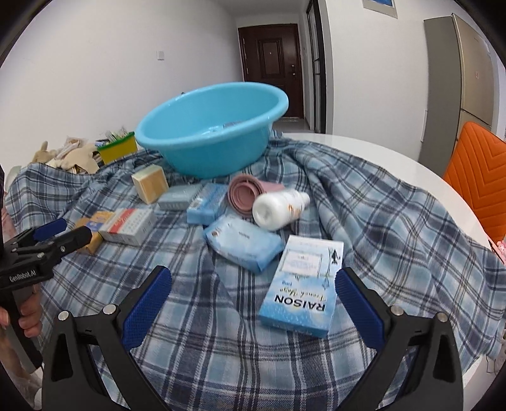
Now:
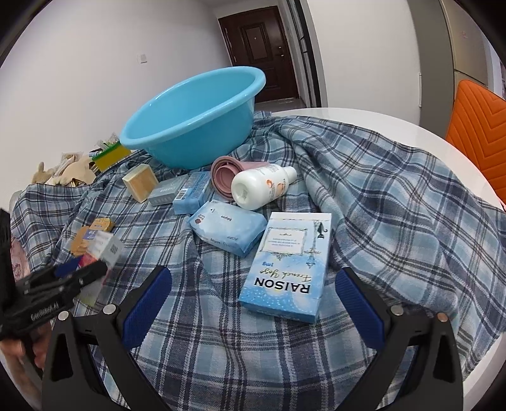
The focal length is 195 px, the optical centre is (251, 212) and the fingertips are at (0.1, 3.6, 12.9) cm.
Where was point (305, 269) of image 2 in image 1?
[321, 290]
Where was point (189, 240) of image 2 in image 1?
[205, 252]
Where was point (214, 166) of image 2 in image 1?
[232, 182]
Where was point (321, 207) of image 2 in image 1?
[332, 235]
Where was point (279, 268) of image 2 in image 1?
[298, 287]
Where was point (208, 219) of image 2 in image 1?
[225, 233]
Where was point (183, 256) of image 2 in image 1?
[197, 267]
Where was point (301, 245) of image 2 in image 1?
[317, 268]
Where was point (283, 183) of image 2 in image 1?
[300, 208]
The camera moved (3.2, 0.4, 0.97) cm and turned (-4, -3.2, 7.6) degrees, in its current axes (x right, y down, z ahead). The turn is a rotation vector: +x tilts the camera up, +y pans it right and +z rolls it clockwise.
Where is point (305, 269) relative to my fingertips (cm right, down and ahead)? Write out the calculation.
Match in image 1: (321, 290)
Lens distortion: too large to triangulate
Depth by eye ≈ 12.8 cm
Right of the camera ≈ 3.7 cm
Down from the camera ≈ 4.0 cm
Offset = (right, down, depth) − fingertips = (3.7, 4.0, 12.8) − (0.1, 3.6, 12.9) = (3.6, 0.4, -0.1) cm
Would closing now pinch that exact spot? maybe
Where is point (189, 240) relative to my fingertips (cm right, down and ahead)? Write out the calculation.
Match in image 1: (205, 252)
Lens distortion: small
With the camera's turn undone = (205, 252) rotated by (4, 3.2, -7.6) degrees = (221, 243)
Parallax in x = 221 − 189 = 32 px
Pixels from centre = 221 − 251 = -30 px
Depth = (focal length × move right − pixels from centre × move ahead) ÷ parallax = (195 × 3.2 − (-30) × 0.97) ÷ 32 = (624 − (-29.1)) ÷ 32 = 653.1 ÷ 32 = 20.4 cm
Right of the camera ≈ -6.8 cm
Down from the camera ≈ 3.1 cm
Offset = (right, down, depth) − fingertips = (-6.8, 3.1, 20.4) − (0.1, 3.6, 12.9) = (-6.9, -0.5, 7.5) cm
Would closing now pinch that exact spot? no
